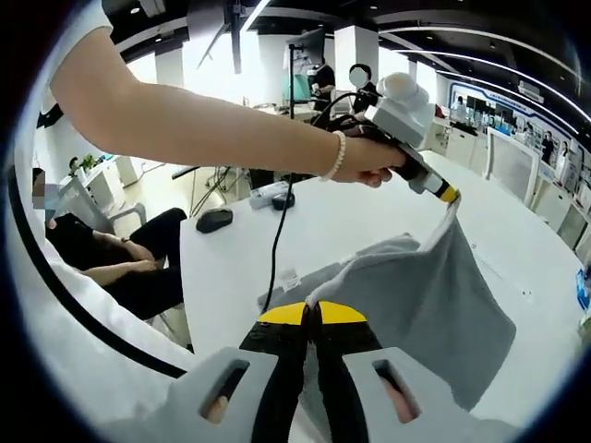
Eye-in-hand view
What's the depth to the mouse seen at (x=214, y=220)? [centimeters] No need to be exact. 43
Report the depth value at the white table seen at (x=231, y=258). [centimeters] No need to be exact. 36
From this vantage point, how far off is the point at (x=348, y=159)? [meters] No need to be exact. 0.19
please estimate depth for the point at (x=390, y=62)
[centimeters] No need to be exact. 361
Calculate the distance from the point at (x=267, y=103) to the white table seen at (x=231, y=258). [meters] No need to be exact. 3.46
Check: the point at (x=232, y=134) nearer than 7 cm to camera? no
